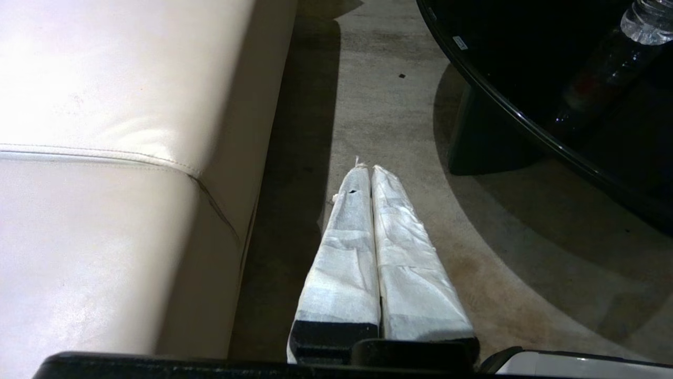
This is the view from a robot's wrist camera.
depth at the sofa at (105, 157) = 34.4 centimeters
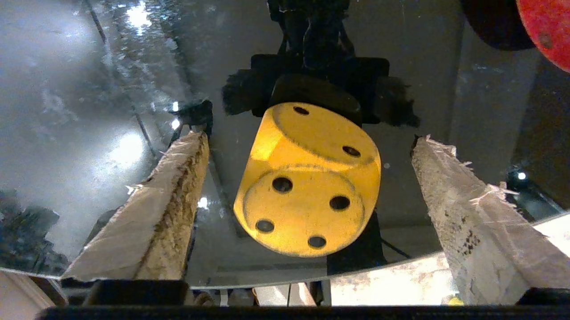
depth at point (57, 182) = 19.0 centimeters
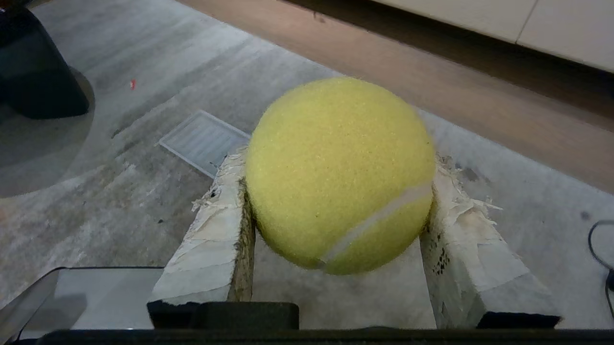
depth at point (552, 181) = 84.8 centimeters
